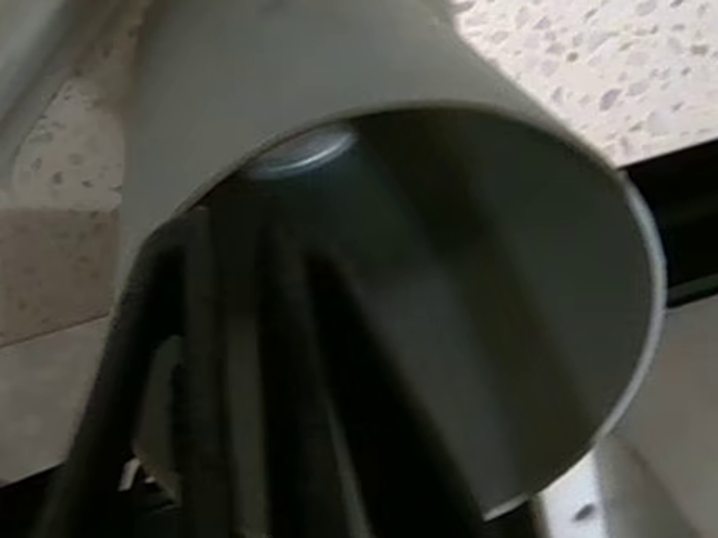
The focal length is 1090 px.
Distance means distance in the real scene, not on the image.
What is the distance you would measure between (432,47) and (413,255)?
6.1 centimetres

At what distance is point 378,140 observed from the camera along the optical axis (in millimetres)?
232

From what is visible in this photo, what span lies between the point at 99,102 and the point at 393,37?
10.4 centimetres

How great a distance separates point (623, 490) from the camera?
0.346 m

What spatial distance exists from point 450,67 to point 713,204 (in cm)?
26.1

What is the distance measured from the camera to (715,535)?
28.8 cm

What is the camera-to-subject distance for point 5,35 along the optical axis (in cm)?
21.2

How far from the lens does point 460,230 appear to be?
20.6 cm

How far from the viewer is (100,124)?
0.242 meters

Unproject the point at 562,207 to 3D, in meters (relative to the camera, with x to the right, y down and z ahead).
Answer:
(0.030, -0.010, 0.176)

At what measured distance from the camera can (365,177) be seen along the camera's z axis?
231 mm

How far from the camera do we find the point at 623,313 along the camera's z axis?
0.164 metres

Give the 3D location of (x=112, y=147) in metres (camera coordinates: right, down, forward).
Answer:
(-0.057, -0.029, 0.246)

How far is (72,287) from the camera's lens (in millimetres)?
263

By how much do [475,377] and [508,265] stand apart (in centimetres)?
2.0

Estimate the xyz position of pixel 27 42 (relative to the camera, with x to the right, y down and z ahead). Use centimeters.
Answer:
(-6.7, -4.7, 21.4)
